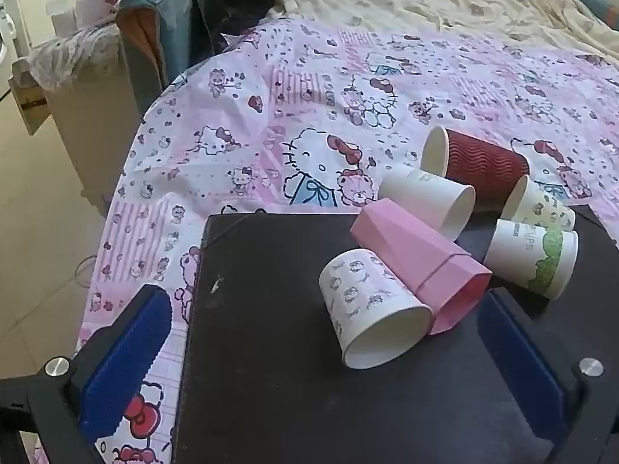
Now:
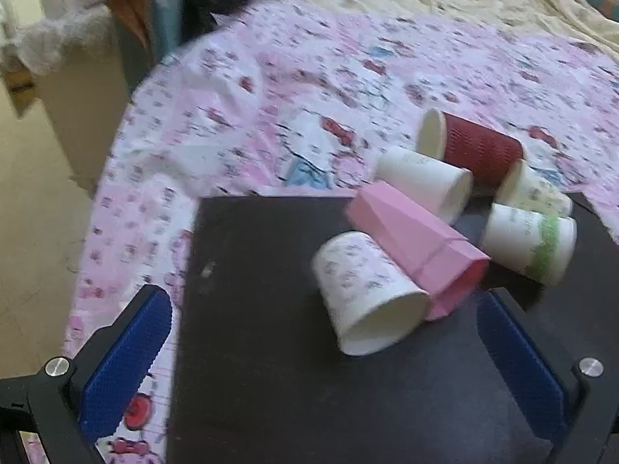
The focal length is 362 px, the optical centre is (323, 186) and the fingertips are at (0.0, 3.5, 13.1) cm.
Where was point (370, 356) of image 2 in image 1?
[373, 369]
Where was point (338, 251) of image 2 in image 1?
[342, 267]
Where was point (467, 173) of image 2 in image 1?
[470, 190]
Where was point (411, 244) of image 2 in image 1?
[414, 260]
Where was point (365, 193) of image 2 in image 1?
[369, 211]
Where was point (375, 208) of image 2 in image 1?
[378, 225]
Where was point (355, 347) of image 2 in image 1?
[358, 361]
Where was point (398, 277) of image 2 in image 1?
[400, 292]
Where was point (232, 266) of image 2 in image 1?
[239, 282]
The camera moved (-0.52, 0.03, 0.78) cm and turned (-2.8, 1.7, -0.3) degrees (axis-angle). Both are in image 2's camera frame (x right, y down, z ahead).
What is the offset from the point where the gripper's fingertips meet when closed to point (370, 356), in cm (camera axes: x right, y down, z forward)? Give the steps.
Match in image 1: (373, 369)
Lens distortion: too large to triangulate
Depth: about 24.7 cm
Right of the camera: about 3.5 cm
Down from the camera: about 12.7 cm
Offset = (right, down, depth) - fingertips = (3.5, 12.7, 24.7) - (0.0, 3.5, 13.1) = (3.5, 9.2, 11.6) cm
Between the fingers? no
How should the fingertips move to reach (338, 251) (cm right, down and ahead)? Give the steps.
Match in image 1: (342, 267)
Lens distortion: small
Without the rotation = (342, 267) rotated by (2.8, -1.7, 0.3) degrees = (331, 249)
Parallax in x = 331 - 338 = -7 px, too small to triangulate
Depth: about 25.5 cm
Right of the camera = (x - centre x) * depth / focal length = (338 - 323) * 25.5 / 362 = 1.1 cm
Down from the camera = (y - centre y) * depth / focal length = (251 - 186) * 25.5 / 362 = 4.6 cm
Offset = (right, down, depth) - fingertips = (1.1, 4.6, 25.5) - (0.0, 3.5, 13.1) = (1.1, 1.1, 12.4) cm
Between the fingers? no
